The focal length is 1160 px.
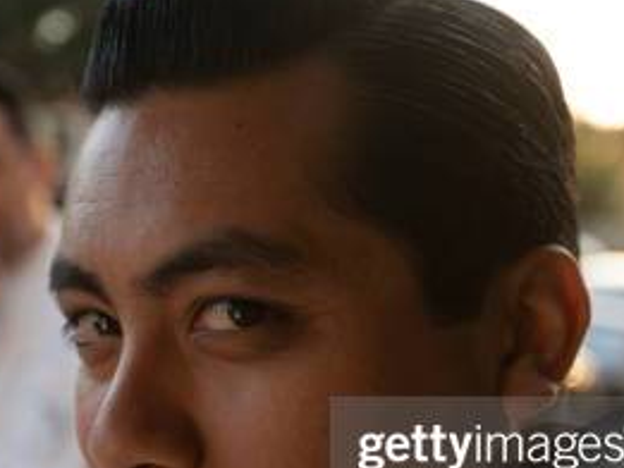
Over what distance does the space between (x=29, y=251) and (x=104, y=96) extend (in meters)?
1.37

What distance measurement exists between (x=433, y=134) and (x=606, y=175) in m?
0.37

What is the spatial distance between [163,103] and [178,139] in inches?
1.5

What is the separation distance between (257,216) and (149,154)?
104 millimetres

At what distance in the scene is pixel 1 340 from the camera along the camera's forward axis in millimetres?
2060

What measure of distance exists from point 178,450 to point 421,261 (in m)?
0.21

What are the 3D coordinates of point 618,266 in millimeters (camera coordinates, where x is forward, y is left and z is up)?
(1419, -362, -40)

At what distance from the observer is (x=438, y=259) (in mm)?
815

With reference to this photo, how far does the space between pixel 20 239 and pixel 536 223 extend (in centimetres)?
153

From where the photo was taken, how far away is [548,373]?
844 mm

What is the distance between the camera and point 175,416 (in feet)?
2.59

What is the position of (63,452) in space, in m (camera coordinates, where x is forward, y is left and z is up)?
(1.95, 0.43, -0.38)

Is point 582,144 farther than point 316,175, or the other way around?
point 582,144

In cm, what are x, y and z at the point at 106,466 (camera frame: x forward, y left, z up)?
(80, 14, -16)

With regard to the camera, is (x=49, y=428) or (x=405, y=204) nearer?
(x=405, y=204)

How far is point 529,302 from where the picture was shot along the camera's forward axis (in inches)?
33.2

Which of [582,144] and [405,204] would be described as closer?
[405,204]

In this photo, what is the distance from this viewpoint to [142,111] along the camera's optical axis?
34.0 inches

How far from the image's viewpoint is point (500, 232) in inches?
32.7

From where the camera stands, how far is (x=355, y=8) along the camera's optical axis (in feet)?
2.81

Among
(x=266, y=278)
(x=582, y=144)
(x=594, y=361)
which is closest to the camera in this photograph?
(x=266, y=278)

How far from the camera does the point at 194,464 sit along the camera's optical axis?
78 centimetres

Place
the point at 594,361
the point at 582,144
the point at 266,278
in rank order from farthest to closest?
the point at 594,361
the point at 582,144
the point at 266,278
